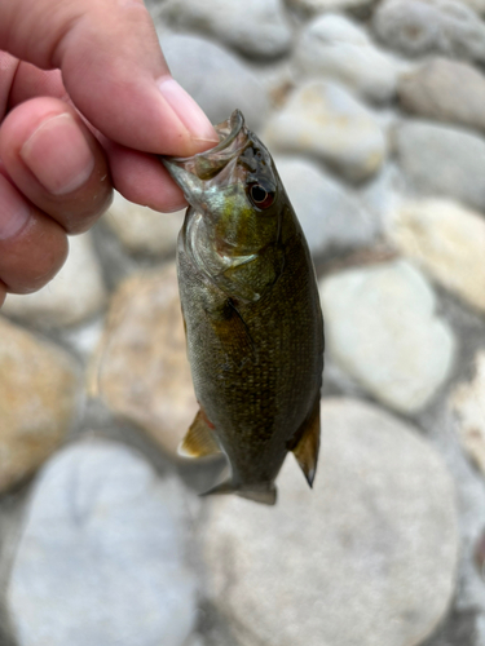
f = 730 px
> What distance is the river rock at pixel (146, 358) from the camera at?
0.486 meters
